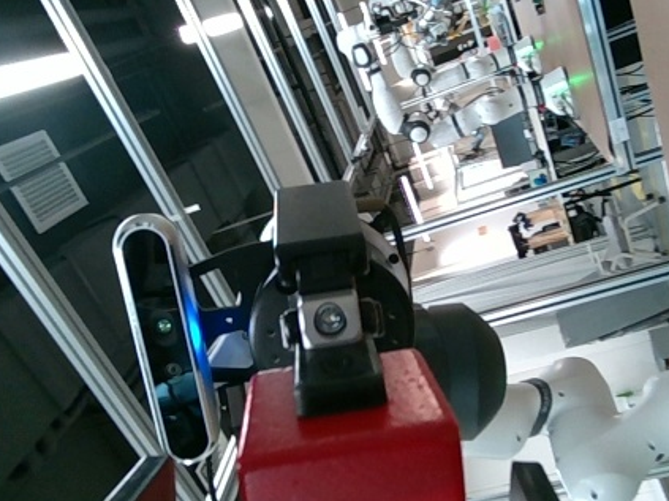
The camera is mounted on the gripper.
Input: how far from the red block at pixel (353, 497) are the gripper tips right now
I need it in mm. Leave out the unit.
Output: 7
